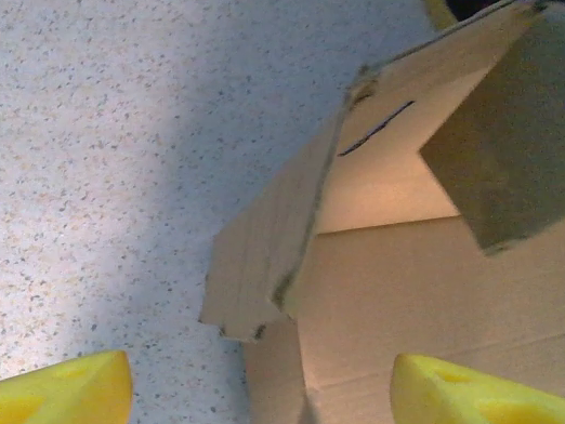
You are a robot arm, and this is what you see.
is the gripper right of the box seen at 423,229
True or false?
False
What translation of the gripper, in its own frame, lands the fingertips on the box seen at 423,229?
Right 13.3 cm / down 8.9 cm / forward 23.8 cm
